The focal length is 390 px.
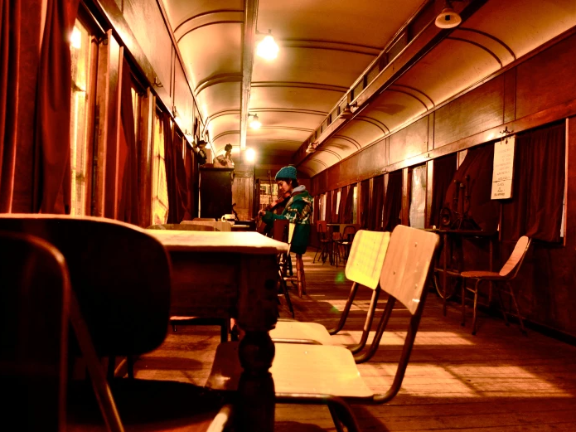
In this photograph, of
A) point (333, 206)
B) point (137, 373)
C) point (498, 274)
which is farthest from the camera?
point (333, 206)

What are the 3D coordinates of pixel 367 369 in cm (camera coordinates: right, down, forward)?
(59, 113, 285)

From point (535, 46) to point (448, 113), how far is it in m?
1.88

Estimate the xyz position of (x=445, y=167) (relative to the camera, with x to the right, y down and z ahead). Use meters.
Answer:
(2.61, -0.79, 6.36)

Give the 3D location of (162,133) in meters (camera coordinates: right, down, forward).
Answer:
(-1.64, -1.07, 5.15)

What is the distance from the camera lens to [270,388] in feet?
3.58

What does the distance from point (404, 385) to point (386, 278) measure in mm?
1345

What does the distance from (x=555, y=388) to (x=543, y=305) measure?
1775mm

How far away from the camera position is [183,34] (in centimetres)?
536

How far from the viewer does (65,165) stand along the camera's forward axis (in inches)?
81.0

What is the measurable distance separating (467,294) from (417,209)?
227 cm

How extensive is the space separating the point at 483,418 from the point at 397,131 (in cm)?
684

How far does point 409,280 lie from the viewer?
1.33 m

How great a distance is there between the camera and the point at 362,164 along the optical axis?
10636mm

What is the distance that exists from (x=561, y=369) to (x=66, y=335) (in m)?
3.64

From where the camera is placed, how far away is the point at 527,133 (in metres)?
4.48

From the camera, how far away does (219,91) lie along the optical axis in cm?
797

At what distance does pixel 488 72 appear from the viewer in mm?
5179

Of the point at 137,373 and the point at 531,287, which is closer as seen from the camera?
the point at 137,373

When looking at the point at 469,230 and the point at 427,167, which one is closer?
the point at 469,230

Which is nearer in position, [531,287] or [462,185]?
[531,287]

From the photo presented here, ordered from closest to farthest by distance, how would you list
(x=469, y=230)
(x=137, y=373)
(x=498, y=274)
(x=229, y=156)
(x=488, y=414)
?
(x=488, y=414)
(x=137, y=373)
(x=498, y=274)
(x=469, y=230)
(x=229, y=156)

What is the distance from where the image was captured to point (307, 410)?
2.25 meters
